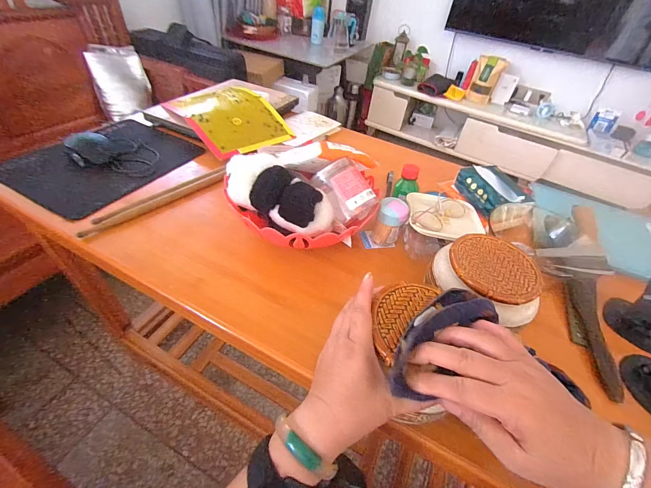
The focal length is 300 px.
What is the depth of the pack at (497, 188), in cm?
56.2
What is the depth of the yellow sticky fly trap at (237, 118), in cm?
71.0
